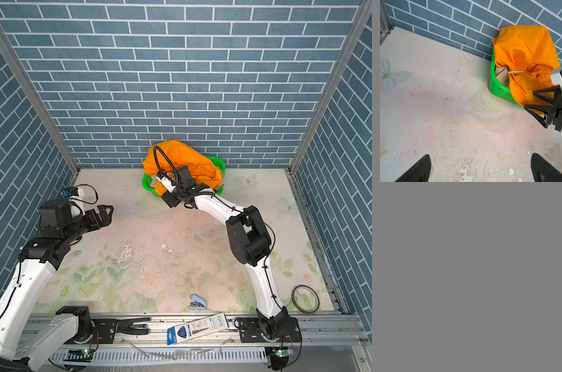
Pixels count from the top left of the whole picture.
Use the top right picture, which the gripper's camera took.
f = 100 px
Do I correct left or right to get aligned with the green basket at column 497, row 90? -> right
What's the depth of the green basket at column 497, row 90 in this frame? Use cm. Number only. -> 39.5
